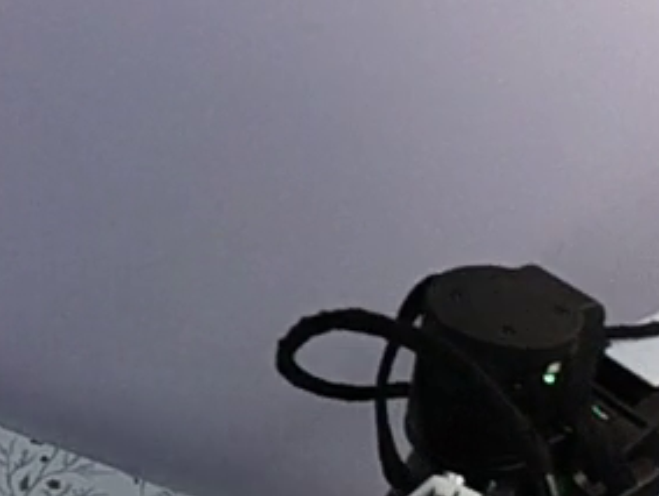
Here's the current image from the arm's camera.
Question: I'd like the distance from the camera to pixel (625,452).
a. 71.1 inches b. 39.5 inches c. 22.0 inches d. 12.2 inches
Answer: d

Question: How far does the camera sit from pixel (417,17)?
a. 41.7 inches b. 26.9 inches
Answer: b

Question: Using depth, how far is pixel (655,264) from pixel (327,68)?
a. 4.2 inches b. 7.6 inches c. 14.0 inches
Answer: c

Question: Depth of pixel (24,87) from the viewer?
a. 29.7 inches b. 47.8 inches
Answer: a

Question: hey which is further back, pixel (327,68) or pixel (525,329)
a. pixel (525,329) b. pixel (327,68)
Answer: b

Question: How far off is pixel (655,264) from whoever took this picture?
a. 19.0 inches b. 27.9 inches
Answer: b

